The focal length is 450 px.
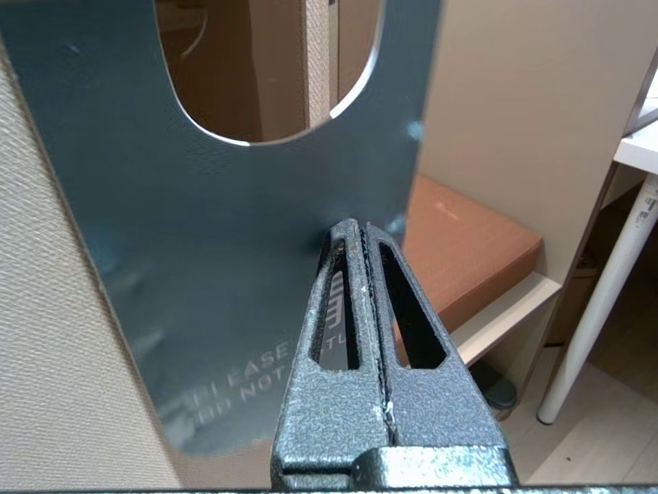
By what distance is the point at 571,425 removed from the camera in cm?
107.1

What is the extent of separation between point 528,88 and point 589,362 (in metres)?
0.821

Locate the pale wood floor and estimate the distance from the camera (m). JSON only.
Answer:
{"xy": [647, 425], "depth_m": 1.078}

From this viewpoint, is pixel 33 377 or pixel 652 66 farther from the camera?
pixel 652 66

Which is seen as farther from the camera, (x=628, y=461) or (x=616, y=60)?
(x=628, y=461)

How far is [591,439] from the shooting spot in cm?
104.5

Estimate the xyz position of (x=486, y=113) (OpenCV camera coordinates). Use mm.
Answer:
(297, -251, 848)

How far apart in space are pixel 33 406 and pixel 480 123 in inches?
34.23

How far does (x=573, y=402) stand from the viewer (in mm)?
1121

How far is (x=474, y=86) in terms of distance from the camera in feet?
2.766

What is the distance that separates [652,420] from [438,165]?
819mm

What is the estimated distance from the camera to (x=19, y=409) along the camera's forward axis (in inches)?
5.56

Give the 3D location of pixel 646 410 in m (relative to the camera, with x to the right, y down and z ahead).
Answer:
(0.786, 0.406, 1.107)

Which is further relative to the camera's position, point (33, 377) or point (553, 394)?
point (553, 394)

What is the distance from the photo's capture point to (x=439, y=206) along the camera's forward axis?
90.6 cm

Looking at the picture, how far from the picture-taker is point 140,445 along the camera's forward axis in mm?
187

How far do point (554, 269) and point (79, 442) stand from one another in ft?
2.866

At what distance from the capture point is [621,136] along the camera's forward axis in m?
0.685
